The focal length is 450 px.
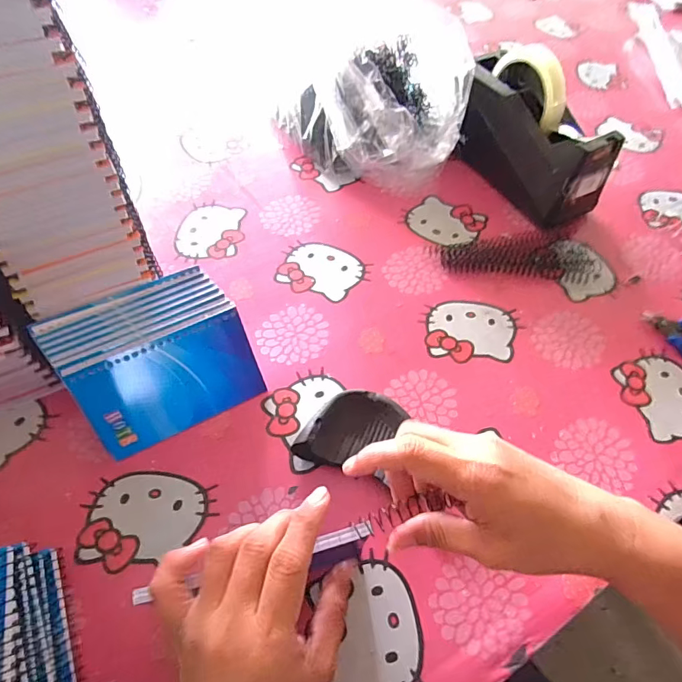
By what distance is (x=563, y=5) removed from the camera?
85.7 cm

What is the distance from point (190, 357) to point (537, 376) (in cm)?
30.0

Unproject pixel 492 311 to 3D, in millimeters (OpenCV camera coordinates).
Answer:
(147, -28, 447)

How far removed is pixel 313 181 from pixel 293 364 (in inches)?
10.08

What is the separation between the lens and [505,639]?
0.965 ft

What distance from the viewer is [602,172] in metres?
0.479

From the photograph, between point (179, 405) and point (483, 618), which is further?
point (179, 405)

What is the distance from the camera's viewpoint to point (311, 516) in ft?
0.748

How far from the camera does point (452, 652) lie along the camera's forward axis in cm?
29.0

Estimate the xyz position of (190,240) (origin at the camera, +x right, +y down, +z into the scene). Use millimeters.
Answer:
(-162, -107, 487)

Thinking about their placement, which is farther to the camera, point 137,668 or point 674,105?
point 674,105

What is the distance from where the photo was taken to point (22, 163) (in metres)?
0.260

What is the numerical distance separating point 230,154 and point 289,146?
0.074 m

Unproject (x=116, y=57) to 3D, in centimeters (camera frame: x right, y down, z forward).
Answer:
(-32.8, -41.3, 67.4)

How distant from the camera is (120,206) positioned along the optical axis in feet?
1.003

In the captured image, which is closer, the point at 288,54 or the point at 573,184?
the point at 573,184

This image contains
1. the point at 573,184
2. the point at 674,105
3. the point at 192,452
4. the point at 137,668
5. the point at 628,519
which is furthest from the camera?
the point at 674,105

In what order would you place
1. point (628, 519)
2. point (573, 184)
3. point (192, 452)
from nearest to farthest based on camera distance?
point (628, 519)
point (192, 452)
point (573, 184)

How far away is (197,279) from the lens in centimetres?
36.4

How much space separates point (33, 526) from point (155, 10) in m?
0.895

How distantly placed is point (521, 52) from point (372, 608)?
1.758 ft

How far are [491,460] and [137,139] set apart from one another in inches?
22.29

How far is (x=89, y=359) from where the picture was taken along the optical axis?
0.322m
